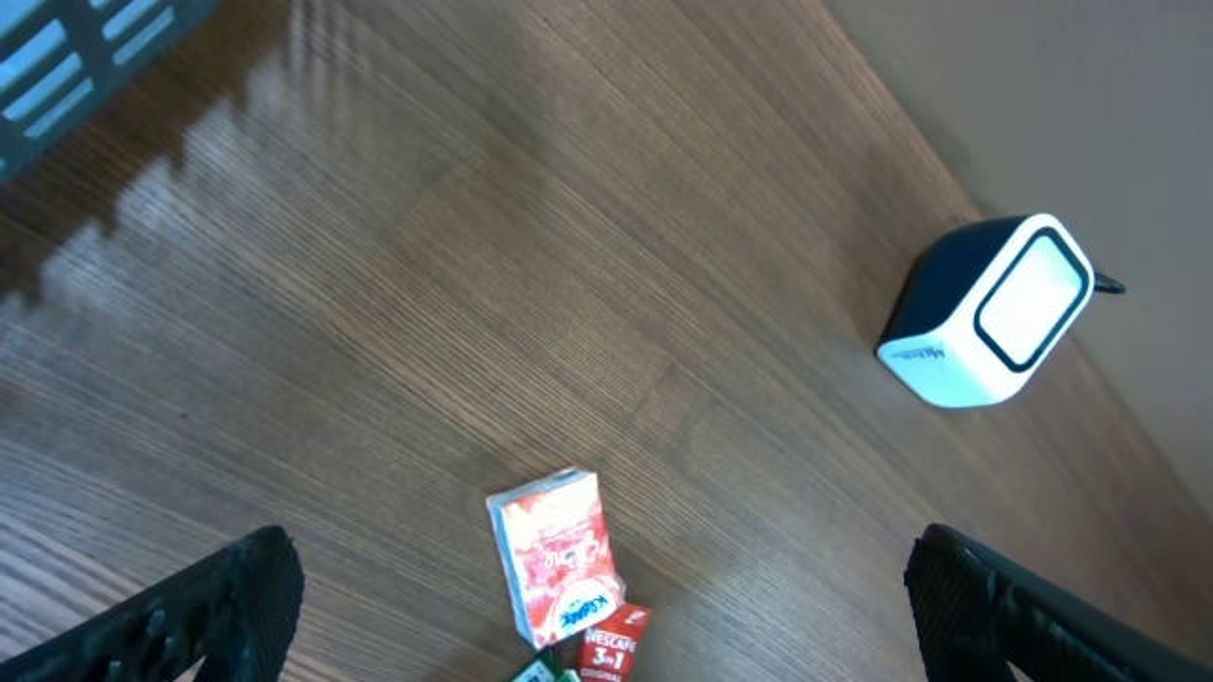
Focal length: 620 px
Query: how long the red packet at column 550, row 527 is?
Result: 7.5 centimeters.
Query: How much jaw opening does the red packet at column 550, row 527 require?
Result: 5.1 centimeters.
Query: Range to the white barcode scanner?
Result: 39.3 centimeters.
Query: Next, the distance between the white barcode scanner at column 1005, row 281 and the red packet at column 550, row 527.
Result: 32.6 centimeters.
